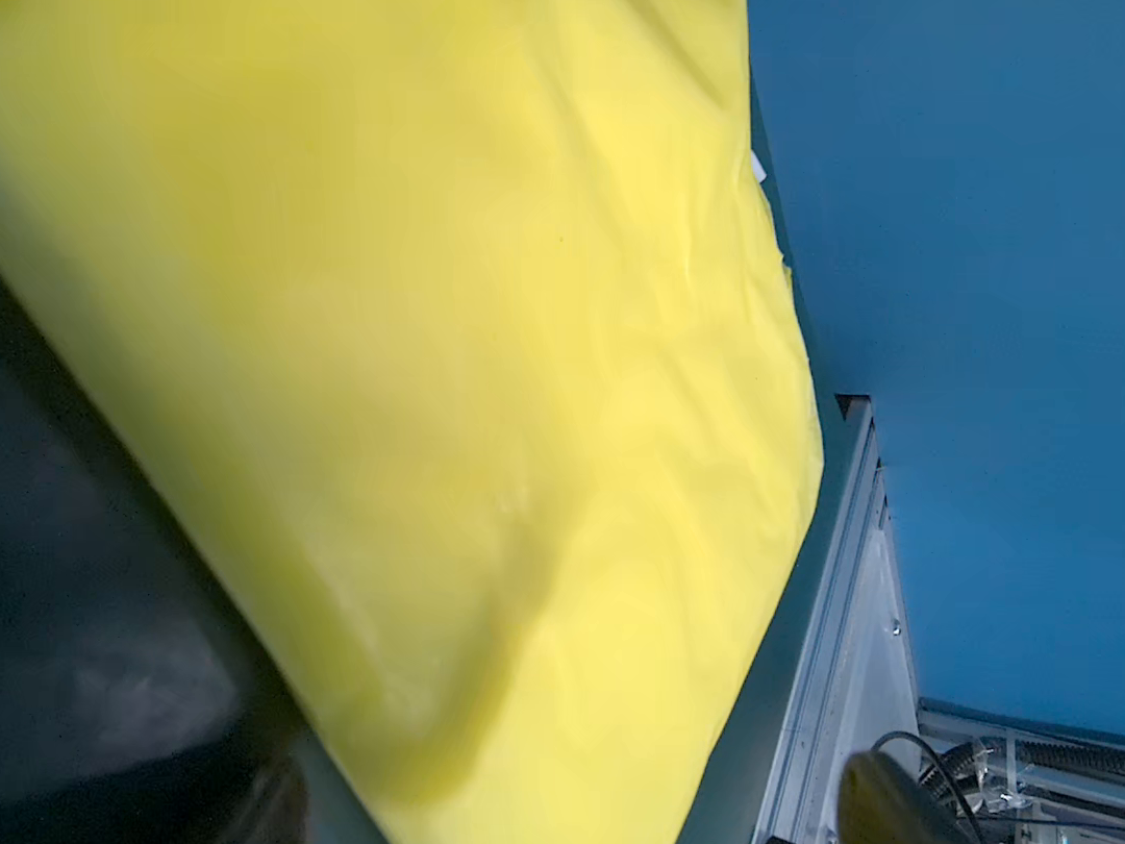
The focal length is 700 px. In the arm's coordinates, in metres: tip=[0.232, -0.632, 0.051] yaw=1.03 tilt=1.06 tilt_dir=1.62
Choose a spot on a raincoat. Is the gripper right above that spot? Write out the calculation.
Raincoat: pixel (369, 252)
Going straight down, the gripper lands at: (428, 682)
Gap right in the image ≈ -0.015 m
Gap up in the image ≈ 0.062 m
Image right, in the arm's axes = (cos(yaw), sin(yaw)) = (cos(1.03), sin(1.03)) = (0.515, 0.857)
Image up, in the arm's axes = (-sin(yaw), cos(yaw)) = (-0.857, 0.515)
Move = gap right × image right + gap up × image up = -0.015 × (0.515, 0.857) + 0.062 × (-0.857, 0.515) = (-0.061, 0.019) m
Target = tip + move = (0.232, -0.632) + (-0.061, 0.019) = (0.171, -0.613) m
Distance to move = √((-0.061)² + 0.019²) = 0.064 m
Lined up (within 0.02 m)? 0.064 ≥ 0.02, so no
